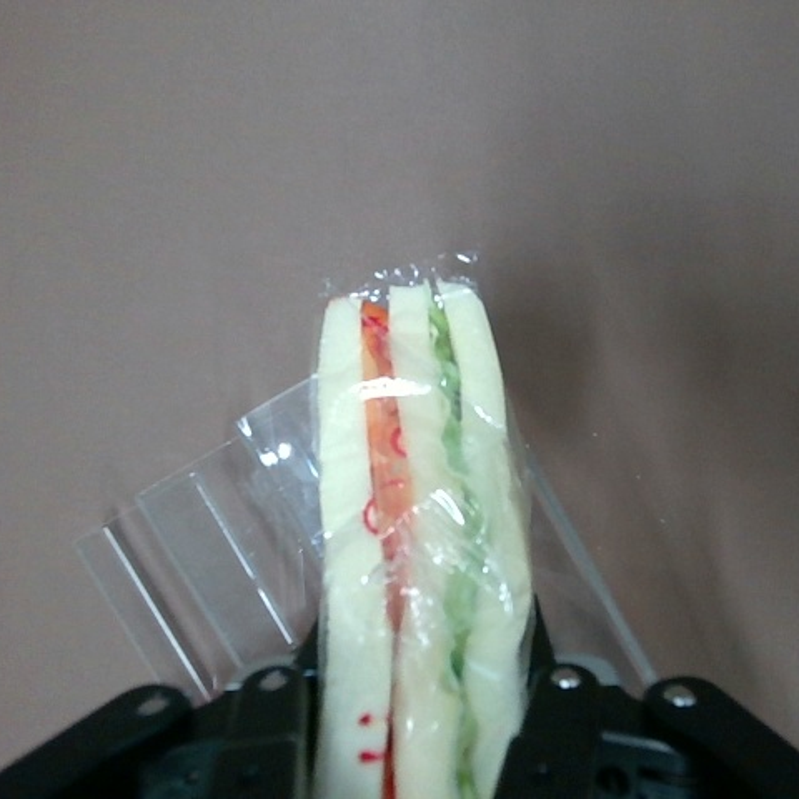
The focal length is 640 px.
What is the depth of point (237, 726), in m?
0.096
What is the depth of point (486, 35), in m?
0.343
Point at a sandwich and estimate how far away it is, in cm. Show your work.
Location: (425, 611)
Edge pixels: (325, 539), (527, 541)
Span in the image = sqrt((527 - 325)**2 + (541 - 539)**2) = 202 px
Physical span ~ 4.1 cm
Distance = focal length * physical span / span in the image = 640 * 4.1 / 202 = 13.0 cm
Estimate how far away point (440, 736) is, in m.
0.110
